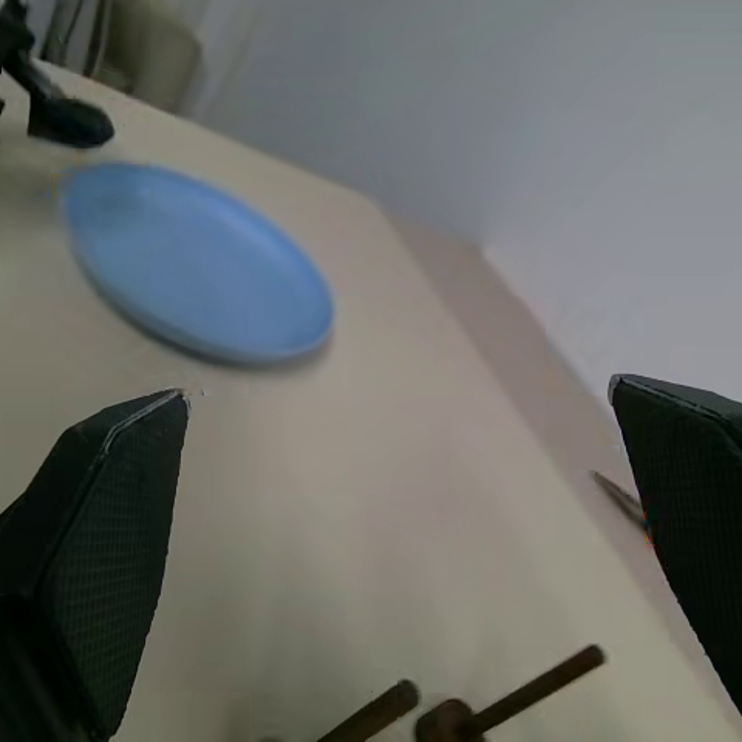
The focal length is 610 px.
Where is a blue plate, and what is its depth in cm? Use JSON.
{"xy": [218, 246], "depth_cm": 46.3}
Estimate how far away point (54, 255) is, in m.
0.354
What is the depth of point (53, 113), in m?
0.376
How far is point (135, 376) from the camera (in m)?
0.322
